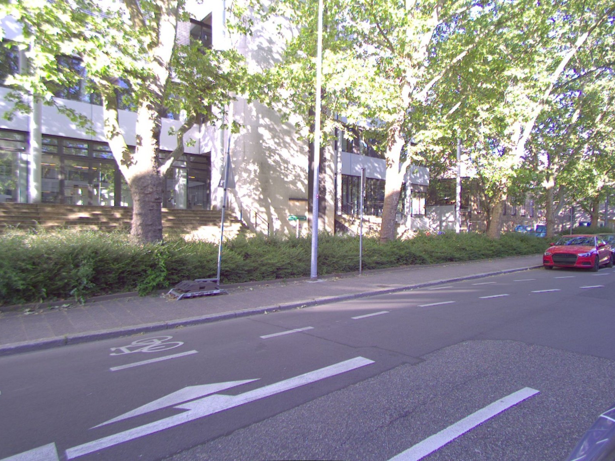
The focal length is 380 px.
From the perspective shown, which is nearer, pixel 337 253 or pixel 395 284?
pixel 395 284

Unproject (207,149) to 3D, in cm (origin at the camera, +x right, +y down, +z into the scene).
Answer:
(-557, -438, 2125)

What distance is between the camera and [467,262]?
16187mm

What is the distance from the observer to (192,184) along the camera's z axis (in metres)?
24.1

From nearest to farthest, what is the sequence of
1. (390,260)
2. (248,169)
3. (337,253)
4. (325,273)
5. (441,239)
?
(325,273) → (337,253) → (390,260) → (441,239) → (248,169)

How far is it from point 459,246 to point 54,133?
19.1 m

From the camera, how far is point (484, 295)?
8.82m

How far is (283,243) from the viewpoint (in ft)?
37.9

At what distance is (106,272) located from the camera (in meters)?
7.53

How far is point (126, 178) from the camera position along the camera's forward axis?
8.54m

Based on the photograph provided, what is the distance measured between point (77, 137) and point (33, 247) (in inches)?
532

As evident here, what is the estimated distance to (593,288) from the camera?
994 centimetres

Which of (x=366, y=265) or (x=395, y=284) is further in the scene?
(x=366, y=265)

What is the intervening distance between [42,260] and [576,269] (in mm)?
16974

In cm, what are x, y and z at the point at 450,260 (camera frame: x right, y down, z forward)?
(585, 119, 1564)

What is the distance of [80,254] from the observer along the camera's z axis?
705 cm

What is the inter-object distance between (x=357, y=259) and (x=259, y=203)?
8.41m

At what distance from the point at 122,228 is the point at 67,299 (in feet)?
8.82

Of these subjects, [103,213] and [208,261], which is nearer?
[208,261]

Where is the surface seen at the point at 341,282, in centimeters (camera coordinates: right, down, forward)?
(91, 134, 1031)

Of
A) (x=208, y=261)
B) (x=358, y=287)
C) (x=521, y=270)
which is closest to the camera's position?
(x=208, y=261)

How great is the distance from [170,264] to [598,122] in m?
31.7

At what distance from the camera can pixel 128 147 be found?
8772mm
